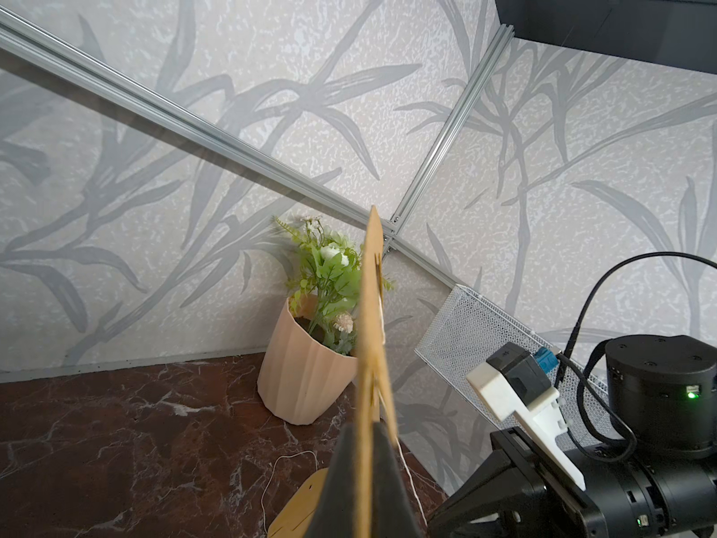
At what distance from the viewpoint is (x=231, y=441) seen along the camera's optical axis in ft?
1.627

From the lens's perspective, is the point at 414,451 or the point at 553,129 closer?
the point at 553,129

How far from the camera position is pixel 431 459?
0.762 meters

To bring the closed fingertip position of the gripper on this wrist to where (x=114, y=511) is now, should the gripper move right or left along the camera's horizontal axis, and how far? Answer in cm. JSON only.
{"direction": "left", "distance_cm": 27.9}

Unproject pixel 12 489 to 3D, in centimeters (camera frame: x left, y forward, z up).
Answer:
(36.1, 32.1, -21.5)

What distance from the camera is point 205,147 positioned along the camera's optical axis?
0.461 m

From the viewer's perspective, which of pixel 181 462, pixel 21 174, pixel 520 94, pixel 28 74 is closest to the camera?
pixel 28 74

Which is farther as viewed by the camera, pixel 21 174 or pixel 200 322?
pixel 200 322

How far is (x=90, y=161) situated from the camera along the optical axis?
1.245ft

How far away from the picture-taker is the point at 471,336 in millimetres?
662

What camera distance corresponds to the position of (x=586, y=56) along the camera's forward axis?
26.65 inches

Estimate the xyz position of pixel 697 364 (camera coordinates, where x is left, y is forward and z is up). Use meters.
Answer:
(-0.222, 0.193, -0.059)

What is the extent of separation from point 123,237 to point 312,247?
28.3 cm

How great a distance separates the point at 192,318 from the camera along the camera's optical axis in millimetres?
597

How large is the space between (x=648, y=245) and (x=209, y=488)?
2.817 ft

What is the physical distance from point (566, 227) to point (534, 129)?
0.794ft

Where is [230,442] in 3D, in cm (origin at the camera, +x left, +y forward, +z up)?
(20.7, 49.4, -26.3)

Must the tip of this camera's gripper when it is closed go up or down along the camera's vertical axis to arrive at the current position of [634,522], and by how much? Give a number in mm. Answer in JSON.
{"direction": "down", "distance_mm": 109}

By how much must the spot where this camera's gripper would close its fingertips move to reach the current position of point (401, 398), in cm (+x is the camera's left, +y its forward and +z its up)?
(-11.7, 73.2, -28.3)

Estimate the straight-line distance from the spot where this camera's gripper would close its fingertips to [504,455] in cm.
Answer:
20.4

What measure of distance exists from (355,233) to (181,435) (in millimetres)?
537

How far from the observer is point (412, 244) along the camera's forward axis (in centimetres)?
86.8

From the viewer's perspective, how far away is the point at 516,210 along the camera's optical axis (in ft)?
2.378

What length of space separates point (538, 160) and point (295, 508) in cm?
82.4

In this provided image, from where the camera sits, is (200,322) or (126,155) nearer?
(126,155)

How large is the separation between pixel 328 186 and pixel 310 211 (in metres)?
0.066

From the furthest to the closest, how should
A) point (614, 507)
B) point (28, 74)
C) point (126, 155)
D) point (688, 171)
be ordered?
1. point (688, 171)
2. point (126, 155)
3. point (28, 74)
4. point (614, 507)
